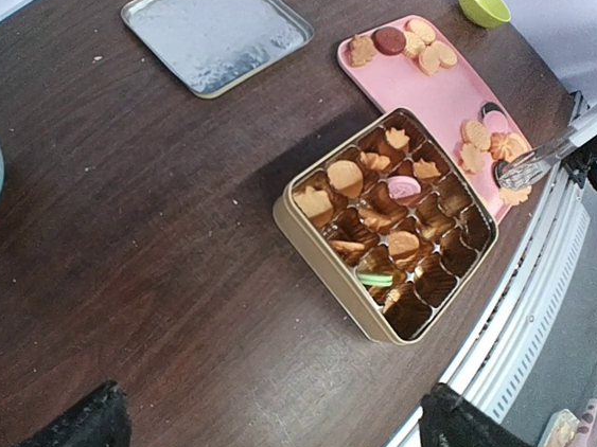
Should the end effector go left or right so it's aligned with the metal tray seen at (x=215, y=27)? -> left
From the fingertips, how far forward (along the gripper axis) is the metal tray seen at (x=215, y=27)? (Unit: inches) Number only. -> 15.4
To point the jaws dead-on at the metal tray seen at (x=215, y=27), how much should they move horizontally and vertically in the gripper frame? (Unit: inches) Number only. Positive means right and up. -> (-2.9, 5.8)
